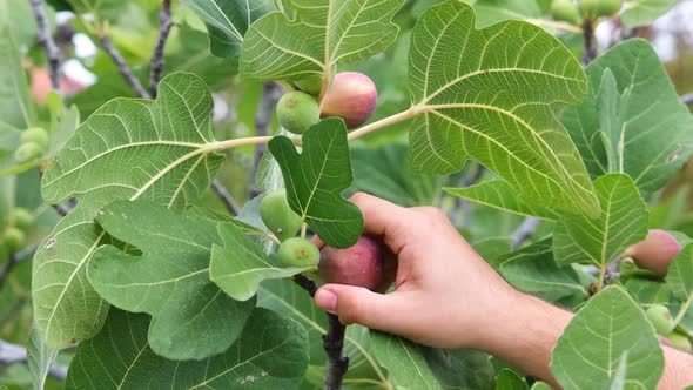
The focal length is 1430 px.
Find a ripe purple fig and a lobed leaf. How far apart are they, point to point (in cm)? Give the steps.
Ripe purple fig: at (354, 264), depth ≈ 85.2 cm
Lobed leaf: at (109, 176), depth ≈ 84.8 cm
Gap across the image ≈ 15.4 cm
Depth gap = 85.2 − 84.8 = 0.4 cm
Total distance = √(gap across the image² + depth gap²) = √(15.4² + 0.4²) = 15.4 cm
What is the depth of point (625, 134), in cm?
107.1
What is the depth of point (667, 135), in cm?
107.7
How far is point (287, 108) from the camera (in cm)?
84.3
